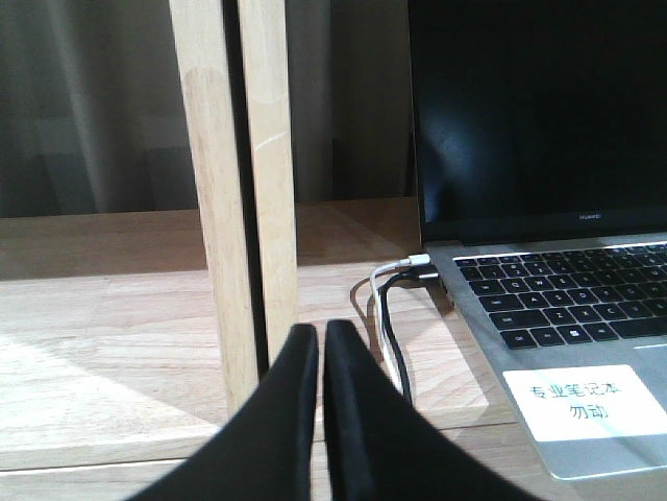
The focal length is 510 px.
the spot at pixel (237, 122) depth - 22.0 cm
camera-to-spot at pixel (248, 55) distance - 20.2 cm
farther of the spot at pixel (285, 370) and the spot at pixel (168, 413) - the spot at pixel (168, 413)
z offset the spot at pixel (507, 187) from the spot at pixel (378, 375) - 35.9 cm
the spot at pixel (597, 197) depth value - 46.0 cm
